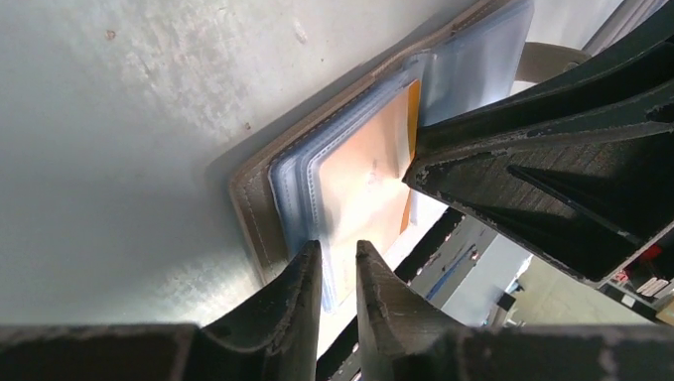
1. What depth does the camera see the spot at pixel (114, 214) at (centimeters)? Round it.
9
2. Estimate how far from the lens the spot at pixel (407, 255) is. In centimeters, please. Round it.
27
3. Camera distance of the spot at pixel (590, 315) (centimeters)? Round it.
413
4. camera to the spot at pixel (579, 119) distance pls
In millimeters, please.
138
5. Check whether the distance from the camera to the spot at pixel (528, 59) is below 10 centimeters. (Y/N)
N
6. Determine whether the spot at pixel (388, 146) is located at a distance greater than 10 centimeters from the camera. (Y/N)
Y
